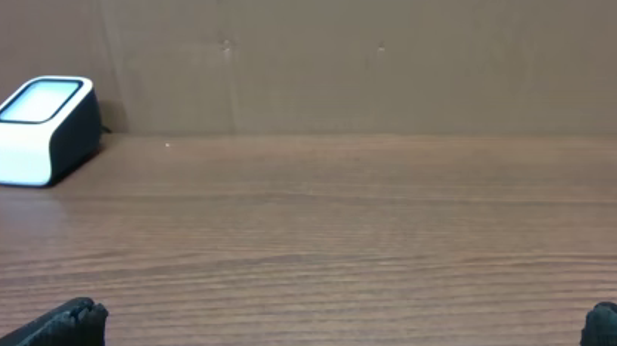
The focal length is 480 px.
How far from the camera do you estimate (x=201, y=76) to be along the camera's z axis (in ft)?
2.058

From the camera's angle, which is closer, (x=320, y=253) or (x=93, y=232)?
(x=320, y=253)

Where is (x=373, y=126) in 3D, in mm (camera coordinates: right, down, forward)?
(88, -62, 632)

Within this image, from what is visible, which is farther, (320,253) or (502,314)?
(320,253)

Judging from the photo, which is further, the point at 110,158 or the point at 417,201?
the point at 110,158

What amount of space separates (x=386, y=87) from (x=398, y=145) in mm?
76

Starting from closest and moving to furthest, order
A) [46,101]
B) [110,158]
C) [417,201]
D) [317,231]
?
[317,231] < [417,201] < [46,101] < [110,158]

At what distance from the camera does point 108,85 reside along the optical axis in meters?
0.650

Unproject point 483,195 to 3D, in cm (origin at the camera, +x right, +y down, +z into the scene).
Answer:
(18.0, 2.4, 48.1)

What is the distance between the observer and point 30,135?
1.736 ft

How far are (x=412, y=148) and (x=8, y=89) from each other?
1.777 feet

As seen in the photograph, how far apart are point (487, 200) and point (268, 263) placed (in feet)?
0.747

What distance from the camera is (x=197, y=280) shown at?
39.7cm

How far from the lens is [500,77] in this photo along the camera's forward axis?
0.579 m

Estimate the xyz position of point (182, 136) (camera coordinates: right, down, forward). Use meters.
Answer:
(-0.165, -0.049, 0.656)

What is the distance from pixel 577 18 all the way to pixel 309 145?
0.359 metres

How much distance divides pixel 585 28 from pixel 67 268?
0.599 m

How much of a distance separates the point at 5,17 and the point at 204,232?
0.414 meters

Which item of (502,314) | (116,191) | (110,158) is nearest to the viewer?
(502,314)

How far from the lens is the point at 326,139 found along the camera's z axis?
0.627m

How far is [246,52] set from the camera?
60.5 cm

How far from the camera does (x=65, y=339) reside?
86 mm

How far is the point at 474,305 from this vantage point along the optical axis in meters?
0.348
